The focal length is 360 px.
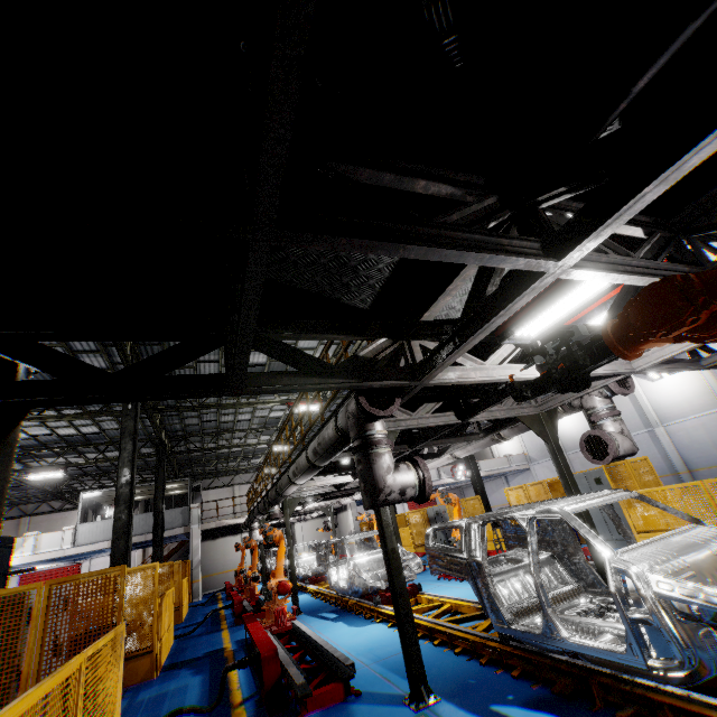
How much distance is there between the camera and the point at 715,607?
2658 mm

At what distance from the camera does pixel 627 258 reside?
2.91 metres

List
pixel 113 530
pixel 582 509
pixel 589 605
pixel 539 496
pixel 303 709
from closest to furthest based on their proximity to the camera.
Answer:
pixel 582 509 → pixel 303 709 → pixel 589 605 → pixel 113 530 → pixel 539 496

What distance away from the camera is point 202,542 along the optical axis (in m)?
25.7

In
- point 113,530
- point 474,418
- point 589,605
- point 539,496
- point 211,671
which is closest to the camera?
point 589,605

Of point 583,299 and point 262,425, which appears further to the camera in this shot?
point 262,425

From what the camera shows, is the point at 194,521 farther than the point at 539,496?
Yes

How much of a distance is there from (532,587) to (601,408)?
3.24 meters

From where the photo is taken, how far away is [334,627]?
8.66 m

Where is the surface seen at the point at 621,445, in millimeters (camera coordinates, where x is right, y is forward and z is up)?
(4400, 6004, -1454)

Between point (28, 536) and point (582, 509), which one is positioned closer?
point (582, 509)

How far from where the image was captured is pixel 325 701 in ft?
15.6

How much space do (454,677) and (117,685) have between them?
453 cm

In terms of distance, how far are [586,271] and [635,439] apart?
29982 millimetres

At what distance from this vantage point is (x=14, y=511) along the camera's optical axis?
29.2 m

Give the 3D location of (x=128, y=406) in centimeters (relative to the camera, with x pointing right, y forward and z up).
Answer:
(-742, 1155, -153)

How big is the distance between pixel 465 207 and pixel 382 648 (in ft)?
24.9

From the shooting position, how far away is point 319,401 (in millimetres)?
7984

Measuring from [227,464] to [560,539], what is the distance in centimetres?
3025

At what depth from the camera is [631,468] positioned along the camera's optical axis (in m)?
10.0

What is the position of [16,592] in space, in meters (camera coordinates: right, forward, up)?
(-4.72, 4.94, -3.22)

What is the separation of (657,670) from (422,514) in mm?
17936

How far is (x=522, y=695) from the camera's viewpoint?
161 inches
